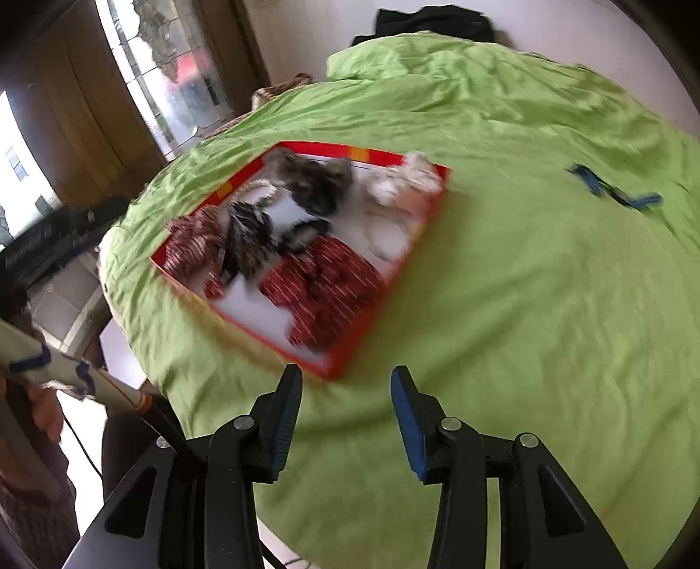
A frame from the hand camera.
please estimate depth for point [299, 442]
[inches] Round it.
6in
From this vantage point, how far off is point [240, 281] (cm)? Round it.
24cm
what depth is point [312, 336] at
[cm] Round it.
16cm
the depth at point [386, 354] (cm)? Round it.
18cm
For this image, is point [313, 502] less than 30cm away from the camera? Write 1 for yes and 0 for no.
1
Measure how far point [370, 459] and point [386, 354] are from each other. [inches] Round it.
3in
